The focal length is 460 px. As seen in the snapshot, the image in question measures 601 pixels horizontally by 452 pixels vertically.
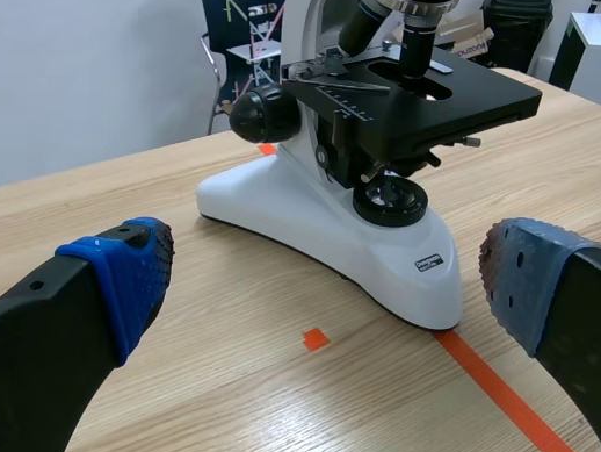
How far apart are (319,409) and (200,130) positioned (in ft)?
4.95

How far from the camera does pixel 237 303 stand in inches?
16.12

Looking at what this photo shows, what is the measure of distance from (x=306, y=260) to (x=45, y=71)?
4.255 ft

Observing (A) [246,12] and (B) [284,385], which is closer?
(B) [284,385]

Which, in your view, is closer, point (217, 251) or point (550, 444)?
point (550, 444)

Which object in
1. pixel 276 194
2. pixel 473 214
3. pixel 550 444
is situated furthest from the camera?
pixel 473 214

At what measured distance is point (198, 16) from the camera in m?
1.52

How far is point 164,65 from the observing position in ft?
5.03

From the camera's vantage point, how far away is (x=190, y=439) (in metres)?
0.31

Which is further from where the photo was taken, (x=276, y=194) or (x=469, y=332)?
(x=276, y=194)

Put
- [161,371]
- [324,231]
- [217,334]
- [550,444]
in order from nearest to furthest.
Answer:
[550,444]
[161,371]
[217,334]
[324,231]

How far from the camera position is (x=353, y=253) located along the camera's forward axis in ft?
1.29

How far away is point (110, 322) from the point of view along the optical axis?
0.10m

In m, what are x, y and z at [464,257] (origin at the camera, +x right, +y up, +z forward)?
(0.165, -0.032, 0.462)

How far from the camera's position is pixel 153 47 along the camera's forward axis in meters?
1.49

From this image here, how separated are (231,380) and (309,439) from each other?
0.08 meters

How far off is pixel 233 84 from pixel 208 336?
3.910ft

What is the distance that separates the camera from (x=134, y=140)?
1.59 m

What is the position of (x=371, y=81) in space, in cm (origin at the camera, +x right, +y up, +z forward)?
(5.1, 10.3, 33.2)

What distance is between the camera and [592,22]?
2.06m

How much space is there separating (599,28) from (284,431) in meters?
2.33

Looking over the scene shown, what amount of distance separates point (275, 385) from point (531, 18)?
2.48 meters

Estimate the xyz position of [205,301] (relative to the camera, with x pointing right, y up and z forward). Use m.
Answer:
(-0.086, -0.069, 0.411)
